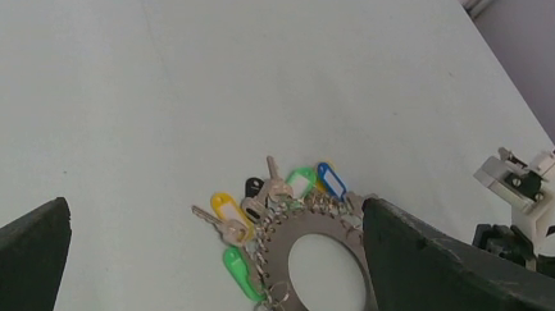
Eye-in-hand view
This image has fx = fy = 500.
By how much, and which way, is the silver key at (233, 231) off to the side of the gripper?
Right: 14 millimeters.

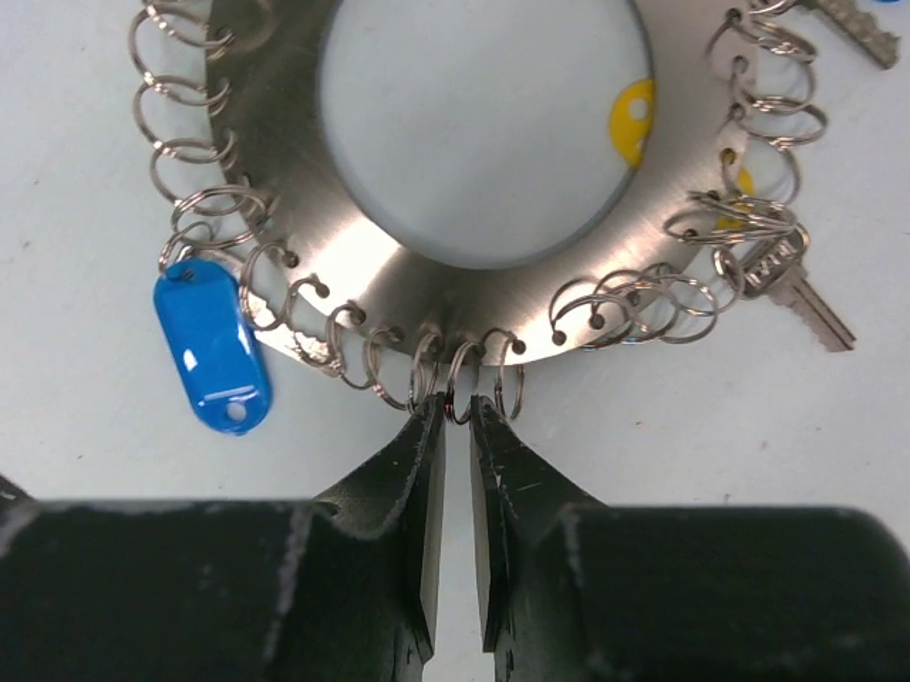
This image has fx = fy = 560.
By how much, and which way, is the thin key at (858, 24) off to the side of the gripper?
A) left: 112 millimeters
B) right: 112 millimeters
B

